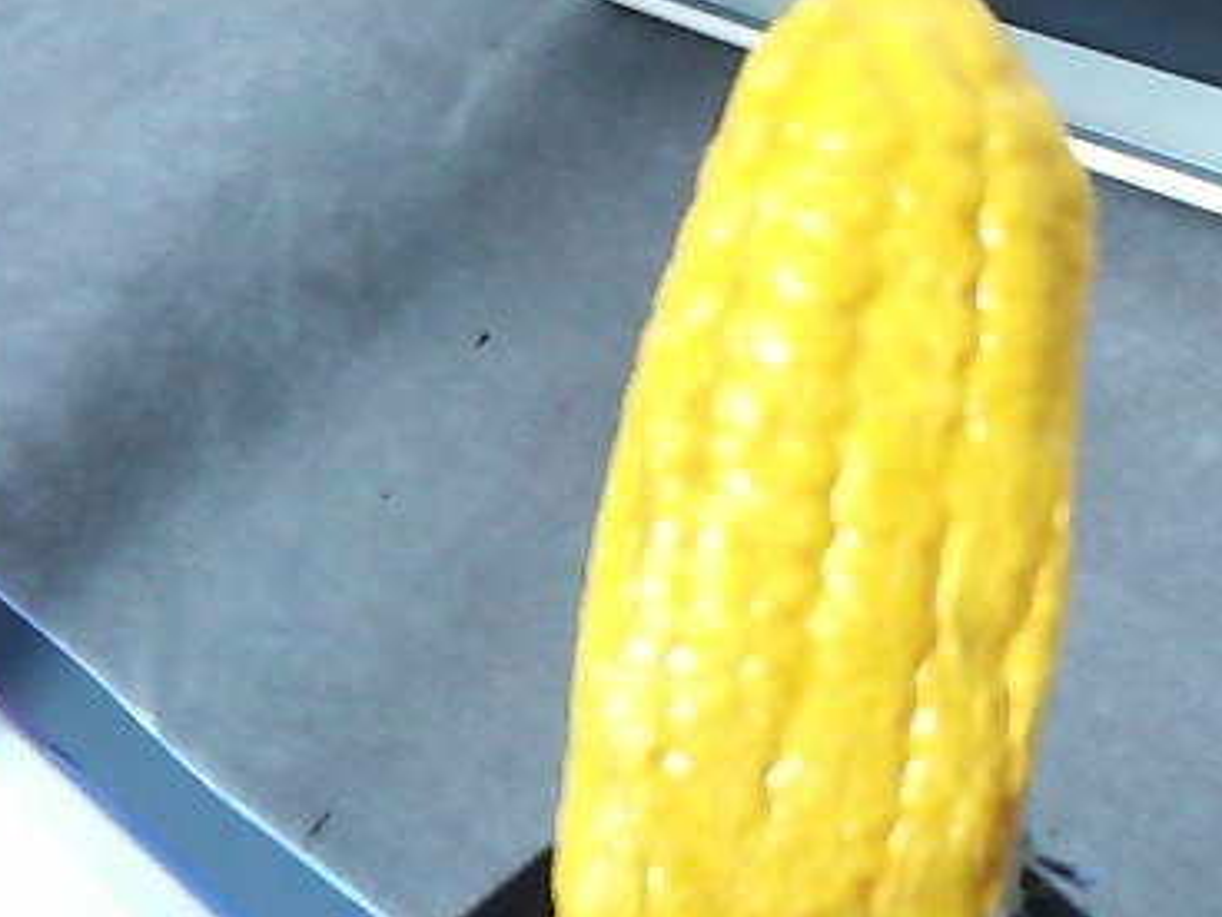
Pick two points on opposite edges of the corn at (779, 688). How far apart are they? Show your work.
True size ≈ 3.3 cm
Endpoints: (574, 663), (1036, 720)
Apparent size = √((1036 − 574)² + (720 − 663)²) = 466 px
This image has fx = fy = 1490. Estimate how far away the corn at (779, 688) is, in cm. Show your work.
Depth = focal length × true size ÷ apparent size = 1490 × 3.3 ÷ 466 = 10.6 cm
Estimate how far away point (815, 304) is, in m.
0.10
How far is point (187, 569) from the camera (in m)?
0.47
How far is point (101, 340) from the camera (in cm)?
52.7
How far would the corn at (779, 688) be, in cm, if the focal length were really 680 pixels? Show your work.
Depth = focal length × true size ÷ apparent size = 680 × 3.3 ÷ 466 = 4.8 cm
